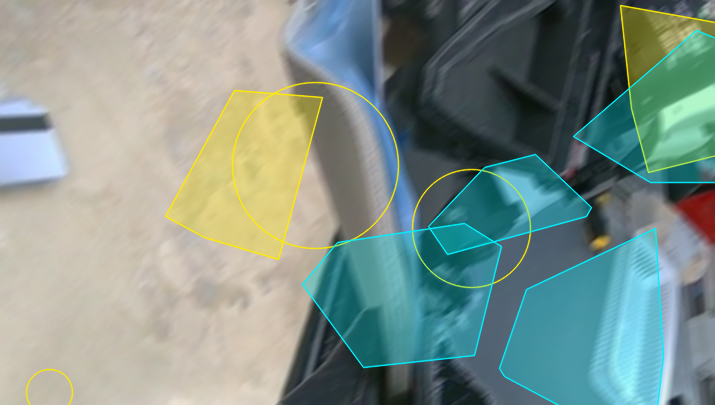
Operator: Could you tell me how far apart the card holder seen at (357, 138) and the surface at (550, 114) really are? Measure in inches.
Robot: 5.2
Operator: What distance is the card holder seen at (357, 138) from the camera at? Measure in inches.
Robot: 4.9
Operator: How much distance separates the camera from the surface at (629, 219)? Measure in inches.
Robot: 37.3
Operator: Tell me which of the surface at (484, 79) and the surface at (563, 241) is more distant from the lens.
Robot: surface at (563, 241)
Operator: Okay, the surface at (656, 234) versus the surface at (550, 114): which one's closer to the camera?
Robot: surface at (550, 114)
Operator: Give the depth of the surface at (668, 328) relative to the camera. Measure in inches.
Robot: 32.1
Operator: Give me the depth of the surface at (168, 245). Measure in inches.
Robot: 20.2
